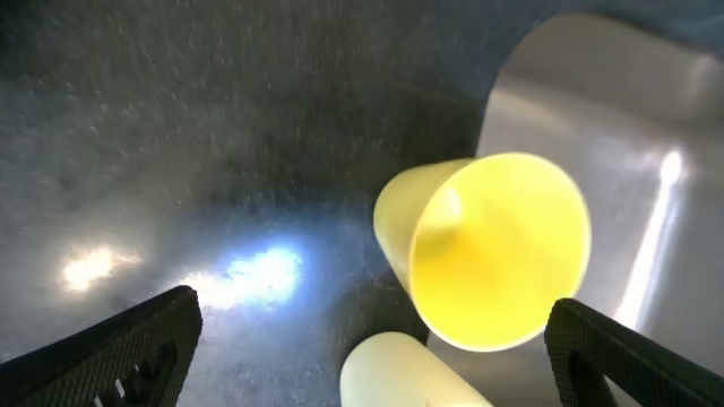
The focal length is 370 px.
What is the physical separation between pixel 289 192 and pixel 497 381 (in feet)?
0.626

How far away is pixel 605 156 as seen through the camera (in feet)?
0.810

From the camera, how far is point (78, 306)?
169 millimetres

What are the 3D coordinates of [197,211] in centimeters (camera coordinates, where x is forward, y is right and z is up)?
(17.9, -7.6, -0.4)

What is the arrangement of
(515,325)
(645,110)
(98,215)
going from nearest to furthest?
1. (515,325)
2. (98,215)
3. (645,110)

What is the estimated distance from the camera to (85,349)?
0.064 meters

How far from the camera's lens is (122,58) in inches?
6.29

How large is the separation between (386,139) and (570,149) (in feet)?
0.422

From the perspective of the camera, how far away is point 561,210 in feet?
0.460

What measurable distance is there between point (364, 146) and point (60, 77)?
0.140 metres

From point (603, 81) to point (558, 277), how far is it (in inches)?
6.40

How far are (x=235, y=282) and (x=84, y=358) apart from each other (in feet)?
0.424

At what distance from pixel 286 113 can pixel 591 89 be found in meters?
0.194

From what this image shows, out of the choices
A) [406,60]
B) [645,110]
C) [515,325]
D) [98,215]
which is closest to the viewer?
[515,325]

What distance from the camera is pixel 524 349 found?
0.251 metres

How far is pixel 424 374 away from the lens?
171 mm

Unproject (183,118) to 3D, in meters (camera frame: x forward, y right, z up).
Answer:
(0.170, -0.079, 0.040)

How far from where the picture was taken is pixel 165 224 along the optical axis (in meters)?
0.175

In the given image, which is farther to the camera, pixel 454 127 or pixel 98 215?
pixel 454 127

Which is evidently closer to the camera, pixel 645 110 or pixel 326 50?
pixel 326 50

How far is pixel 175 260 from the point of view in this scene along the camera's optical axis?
0.586 ft

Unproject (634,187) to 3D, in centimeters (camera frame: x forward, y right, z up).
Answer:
(25.9, 19.9, 1.2)

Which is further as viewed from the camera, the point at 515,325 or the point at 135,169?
the point at 135,169
